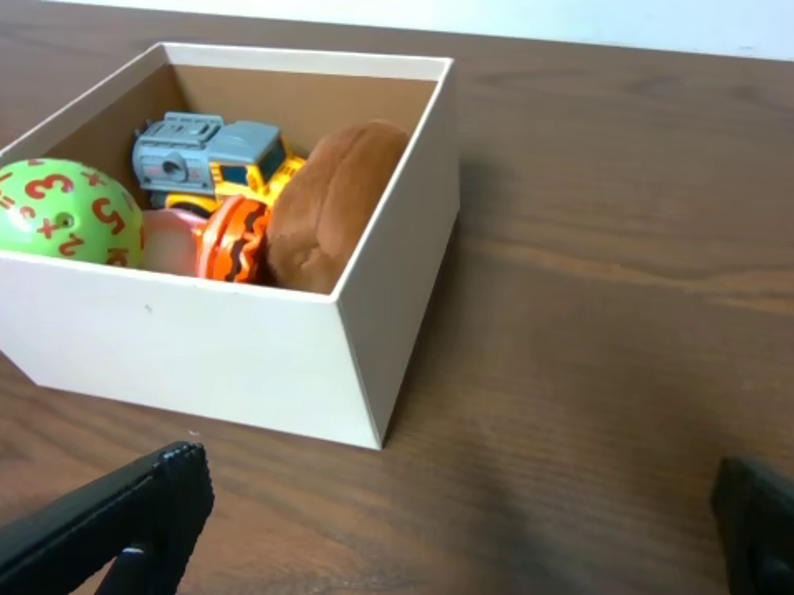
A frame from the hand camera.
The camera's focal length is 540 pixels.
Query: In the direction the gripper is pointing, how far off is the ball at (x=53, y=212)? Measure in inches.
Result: 5.4 inches
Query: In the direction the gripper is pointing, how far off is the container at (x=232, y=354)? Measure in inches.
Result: 4.2 inches
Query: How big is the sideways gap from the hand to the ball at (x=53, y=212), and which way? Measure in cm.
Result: Left 16.4 centimetres
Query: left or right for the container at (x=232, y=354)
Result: Left
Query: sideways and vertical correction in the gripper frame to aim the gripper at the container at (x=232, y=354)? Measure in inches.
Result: Left 3.4 inches, down 1.4 inches
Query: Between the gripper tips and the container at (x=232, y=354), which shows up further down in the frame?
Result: The gripper tips
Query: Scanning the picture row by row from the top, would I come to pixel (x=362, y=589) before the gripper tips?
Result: No
